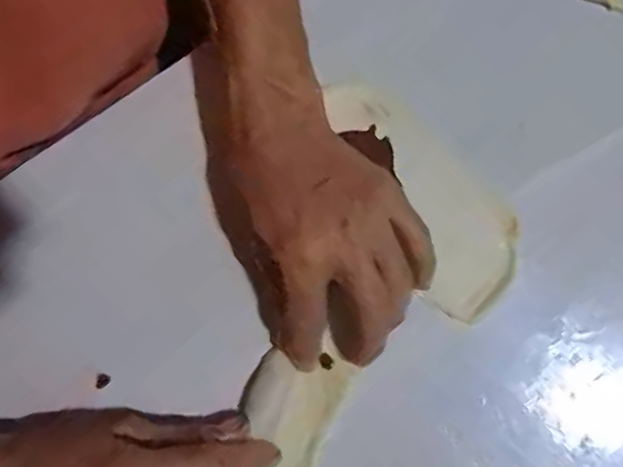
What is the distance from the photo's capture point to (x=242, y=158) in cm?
31.7

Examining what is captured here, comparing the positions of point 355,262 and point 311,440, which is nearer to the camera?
point 355,262

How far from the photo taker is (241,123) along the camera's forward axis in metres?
0.317

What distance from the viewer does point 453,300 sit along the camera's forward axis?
352 mm

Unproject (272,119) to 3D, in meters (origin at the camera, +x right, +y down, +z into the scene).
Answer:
(-0.019, -0.060, 0.313)

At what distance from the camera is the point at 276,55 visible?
1.030 ft

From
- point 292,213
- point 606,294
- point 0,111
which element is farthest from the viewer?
point 606,294

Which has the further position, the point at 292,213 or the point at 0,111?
the point at 0,111

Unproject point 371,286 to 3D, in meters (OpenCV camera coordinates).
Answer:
(0.032, 0.027, 0.302)

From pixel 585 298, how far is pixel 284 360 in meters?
0.206

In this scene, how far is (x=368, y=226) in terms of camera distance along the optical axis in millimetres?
299

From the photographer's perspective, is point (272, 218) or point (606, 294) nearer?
point (272, 218)

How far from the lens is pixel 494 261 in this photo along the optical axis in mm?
354

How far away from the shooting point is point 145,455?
0.962 feet

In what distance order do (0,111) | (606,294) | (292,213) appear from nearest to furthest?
(292,213) < (0,111) < (606,294)

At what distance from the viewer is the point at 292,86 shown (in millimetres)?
315

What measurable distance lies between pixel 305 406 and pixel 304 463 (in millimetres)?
30

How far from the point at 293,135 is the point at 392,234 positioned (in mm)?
74

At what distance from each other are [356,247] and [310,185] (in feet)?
0.128

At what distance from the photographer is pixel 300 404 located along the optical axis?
0.343 m

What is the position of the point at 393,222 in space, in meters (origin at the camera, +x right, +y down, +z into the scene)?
(0.045, -0.006, 0.309)

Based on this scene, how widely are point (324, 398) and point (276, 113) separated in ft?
0.540

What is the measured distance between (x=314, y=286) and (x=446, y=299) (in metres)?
0.101
